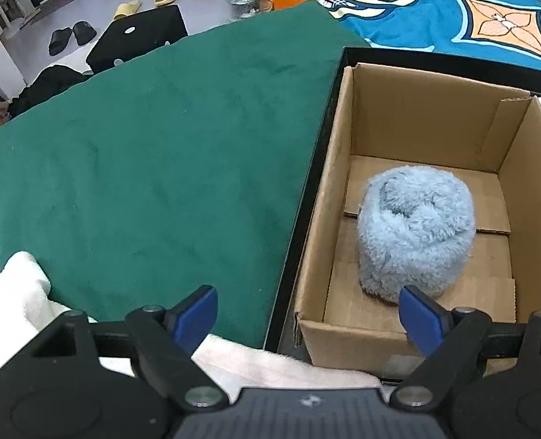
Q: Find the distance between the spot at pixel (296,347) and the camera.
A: ~24.3cm
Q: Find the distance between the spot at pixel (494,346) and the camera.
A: ~8.0cm
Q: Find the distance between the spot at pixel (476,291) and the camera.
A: ~22.5cm
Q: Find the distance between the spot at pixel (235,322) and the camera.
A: ~27.4cm
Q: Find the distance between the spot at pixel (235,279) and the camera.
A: ~29.3cm
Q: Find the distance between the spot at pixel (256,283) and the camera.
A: ~28.8cm
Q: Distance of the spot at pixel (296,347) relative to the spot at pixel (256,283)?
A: ~6.7cm
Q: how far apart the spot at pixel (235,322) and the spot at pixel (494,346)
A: ~21.8cm
